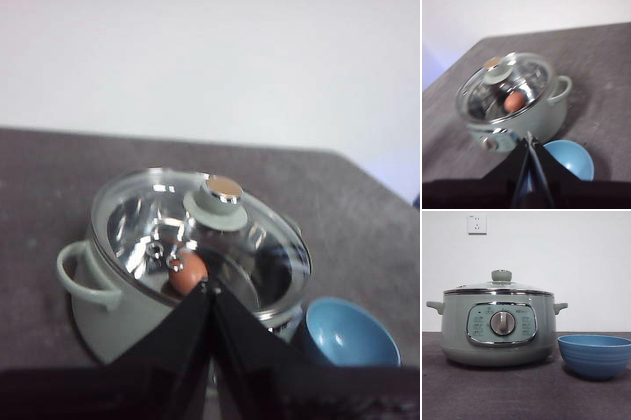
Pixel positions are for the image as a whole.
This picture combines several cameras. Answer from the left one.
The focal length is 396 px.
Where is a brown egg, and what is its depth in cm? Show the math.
Pixel: (187, 272)
Endpoints: (171, 284), (201, 258)
Size in the image = √((201 − 171)² + (284 − 258)²) = 40 px
True size ≈ 4.5 cm
Distance from the camera = focal length × true size ÷ size in the image = 396 × 4.5 ÷ 40 = 44.5 cm
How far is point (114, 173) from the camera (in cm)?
72.6
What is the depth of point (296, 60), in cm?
95.8
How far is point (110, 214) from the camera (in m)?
0.403
